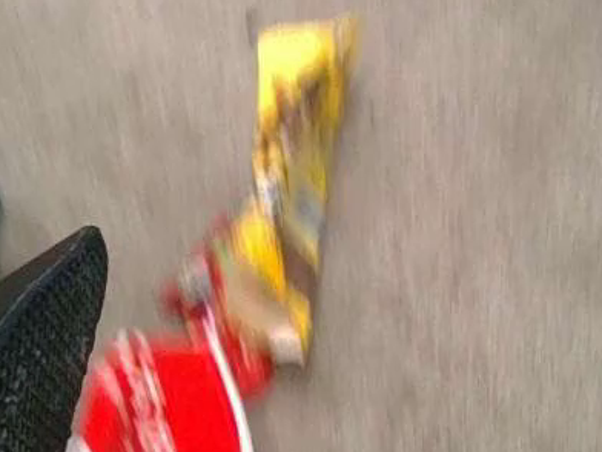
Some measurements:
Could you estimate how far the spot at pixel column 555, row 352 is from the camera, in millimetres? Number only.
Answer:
402
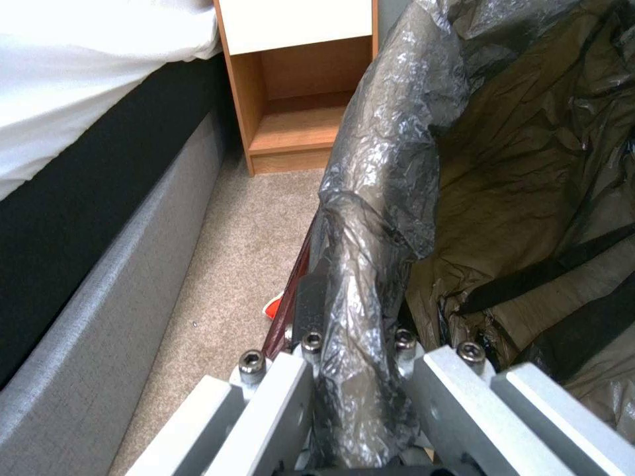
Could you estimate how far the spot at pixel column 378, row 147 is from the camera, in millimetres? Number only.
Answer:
133
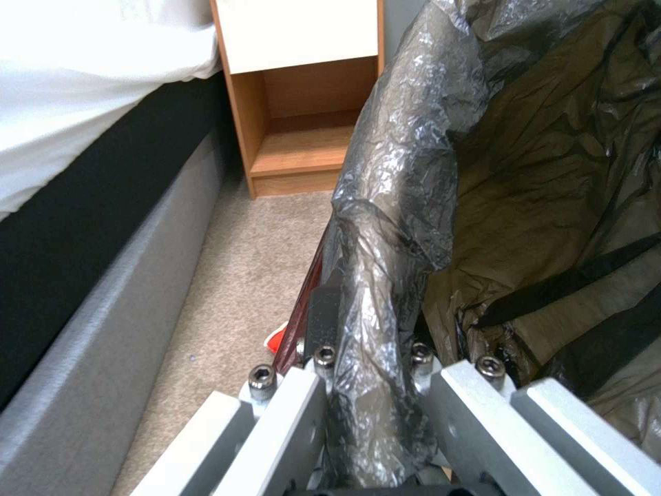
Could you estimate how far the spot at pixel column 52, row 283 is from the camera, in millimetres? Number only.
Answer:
423
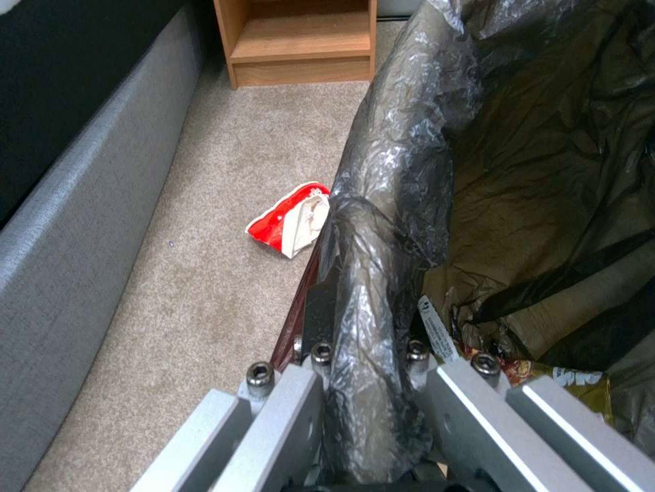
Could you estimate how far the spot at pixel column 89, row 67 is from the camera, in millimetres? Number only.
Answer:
482
